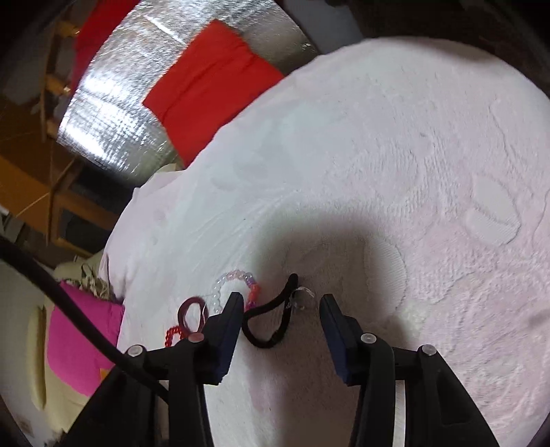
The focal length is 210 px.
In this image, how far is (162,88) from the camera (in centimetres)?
50.1

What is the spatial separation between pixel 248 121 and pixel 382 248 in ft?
1.116

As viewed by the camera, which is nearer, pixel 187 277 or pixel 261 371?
pixel 261 371

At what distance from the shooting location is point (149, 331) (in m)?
0.287

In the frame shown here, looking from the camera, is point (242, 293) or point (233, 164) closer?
point (242, 293)

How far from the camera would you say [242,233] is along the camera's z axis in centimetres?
21.4

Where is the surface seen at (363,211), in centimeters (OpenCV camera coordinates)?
(6.1, -2.2, 14.3)

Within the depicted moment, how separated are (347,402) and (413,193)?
0.145 m

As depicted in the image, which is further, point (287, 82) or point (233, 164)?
point (287, 82)

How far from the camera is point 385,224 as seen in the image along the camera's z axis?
0.129 m

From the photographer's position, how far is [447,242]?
99 millimetres

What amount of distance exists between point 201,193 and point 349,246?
0.909 ft

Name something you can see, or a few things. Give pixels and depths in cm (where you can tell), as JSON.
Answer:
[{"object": "dark red bangle", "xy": [190, 311]}, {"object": "white cloth", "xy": [395, 172], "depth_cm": 13.6}, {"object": "red bead bracelet", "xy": [172, 335]}]

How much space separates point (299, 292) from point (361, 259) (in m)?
0.050

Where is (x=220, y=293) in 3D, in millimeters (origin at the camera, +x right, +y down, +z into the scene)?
(-58, 50, 200)

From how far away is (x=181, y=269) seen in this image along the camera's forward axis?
0.897ft

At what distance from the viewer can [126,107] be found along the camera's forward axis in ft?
1.769

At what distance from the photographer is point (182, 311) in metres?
0.226
